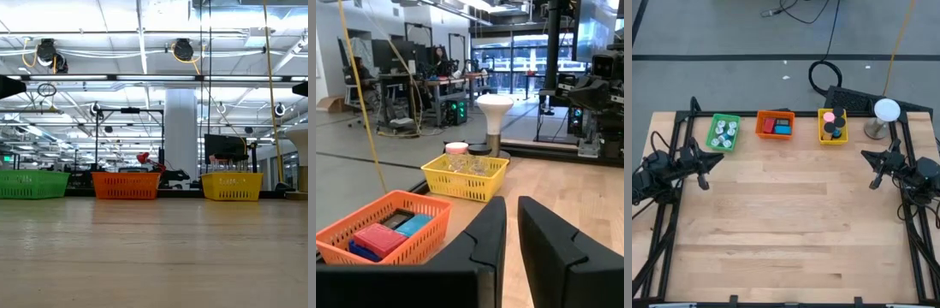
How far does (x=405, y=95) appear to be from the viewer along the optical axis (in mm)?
4647

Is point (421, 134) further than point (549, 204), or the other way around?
point (421, 134)

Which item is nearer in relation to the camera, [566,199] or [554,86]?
[566,199]

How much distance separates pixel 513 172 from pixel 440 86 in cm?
443.3

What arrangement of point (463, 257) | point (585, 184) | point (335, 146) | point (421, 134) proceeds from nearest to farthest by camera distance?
point (463, 257) → point (585, 184) → point (335, 146) → point (421, 134)

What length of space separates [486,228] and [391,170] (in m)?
3.00

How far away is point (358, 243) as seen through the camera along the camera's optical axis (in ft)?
1.12

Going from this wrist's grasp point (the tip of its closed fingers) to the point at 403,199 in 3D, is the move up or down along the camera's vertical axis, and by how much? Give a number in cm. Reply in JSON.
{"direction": "down", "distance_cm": 5.2}

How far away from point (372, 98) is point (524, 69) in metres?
2.67

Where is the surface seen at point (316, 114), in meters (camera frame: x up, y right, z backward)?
(0.787, -3.035, -5.622)

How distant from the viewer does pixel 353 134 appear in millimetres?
4358

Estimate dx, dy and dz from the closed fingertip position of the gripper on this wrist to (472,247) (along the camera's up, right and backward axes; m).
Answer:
(-0.002, -0.015, 0.043)

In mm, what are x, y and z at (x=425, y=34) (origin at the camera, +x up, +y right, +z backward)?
(2202, -806, -5170)

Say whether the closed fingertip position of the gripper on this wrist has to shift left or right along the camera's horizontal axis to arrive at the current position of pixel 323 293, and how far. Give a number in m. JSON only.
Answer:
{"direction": "left", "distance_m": 0.035}

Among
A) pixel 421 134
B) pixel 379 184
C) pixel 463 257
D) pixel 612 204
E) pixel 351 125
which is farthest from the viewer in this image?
pixel 351 125

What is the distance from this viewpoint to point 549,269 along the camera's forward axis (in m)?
0.07

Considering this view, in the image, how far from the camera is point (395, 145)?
3.74 metres

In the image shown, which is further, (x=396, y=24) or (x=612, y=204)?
(x=396, y=24)

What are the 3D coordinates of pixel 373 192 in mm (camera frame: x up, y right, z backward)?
(-334, -839, -2463)

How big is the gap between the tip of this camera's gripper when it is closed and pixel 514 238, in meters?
0.33

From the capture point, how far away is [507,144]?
84.4 centimetres

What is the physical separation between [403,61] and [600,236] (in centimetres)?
439.8

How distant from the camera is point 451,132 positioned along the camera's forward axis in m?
4.42

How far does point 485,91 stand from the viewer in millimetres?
5270

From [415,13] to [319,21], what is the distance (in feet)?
5.98

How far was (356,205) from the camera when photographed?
88.36 inches

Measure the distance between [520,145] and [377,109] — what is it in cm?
433.7
